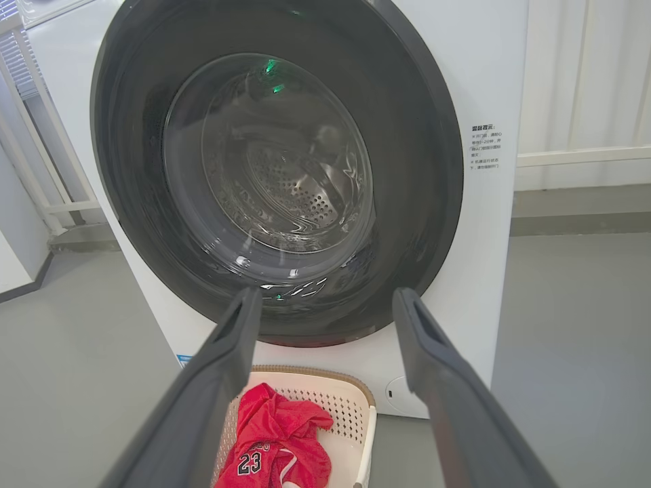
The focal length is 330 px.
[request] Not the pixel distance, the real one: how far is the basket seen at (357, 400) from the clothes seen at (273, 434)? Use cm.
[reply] 13.6 centimetres
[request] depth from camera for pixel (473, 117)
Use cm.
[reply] 34.0 centimetres
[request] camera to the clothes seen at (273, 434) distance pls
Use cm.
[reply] 48.0 centimetres
